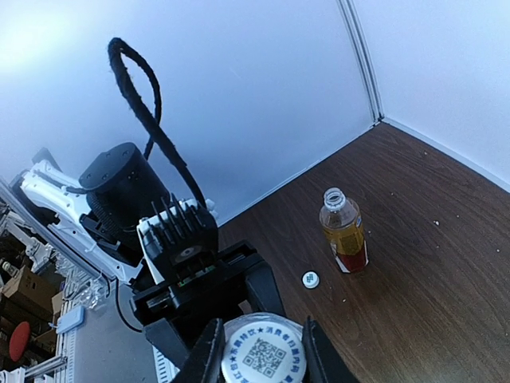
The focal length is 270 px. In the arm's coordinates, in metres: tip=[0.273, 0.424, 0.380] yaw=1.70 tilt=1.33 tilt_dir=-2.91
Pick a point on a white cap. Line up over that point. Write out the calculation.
White cap: pixel (311, 278)
Spot straight below the gripper: below the picture
Gap right in the picture ≈ -0.048 m
Gap up in the picture ≈ 0.239 m
Picture right, in the arm's axes = (cos(yaw), sin(yaw)) = (cos(1.70), sin(1.70)) = (-0.129, 0.992)
Picture up, in the arm's axes = (-sin(yaw), cos(yaw)) = (-0.992, -0.129)
Move = gap right * picture right + gap up * picture up = -0.048 * (-0.129, 0.992) + 0.239 * (-0.992, -0.129) = (-0.231, -0.078) m
Goal = tip + move = (0.273, 0.424) + (-0.231, -0.078) = (0.042, 0.346) m
Length of the move = sqrt((-0.231)^2 + (-0.078)^2) = 0.244 m
Lined up to begin with (within 0.02 m)? 0.244 >= 0.02, so no
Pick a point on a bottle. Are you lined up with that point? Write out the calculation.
Bottle: pixel (340, 215)
Spot straight below the gripper: below the picture
Gap right in the picture ≈ 0.039 m
Gap up in the picture ≈ 0.238 m
Picture right, in the arm's axes = (cos(yaw), sin(yaw)) = (cos(1.70), sin(1.70)) = (-0.129, 0.992)
Picture up, in the arm's axes = (-sin(yaw), cos(yaw)) = (-0.992, -0.129)
Move = gap right * picture right + gap up * picture up = 0.039 * (-0.129, 0.992) + 0.238 * (-0.992, -0.129) = (-0.241, 0.008) m
Goal = tip + move = (0.273, 0.424) + (-0.241, 0.008) = (0.032, 0.432) m
Length of the move = sqrt((-0.241)^2 + 0.008^2) = 0.241 m
Lined up (within 0.02 m)? 0.241 >= 0.02, so no
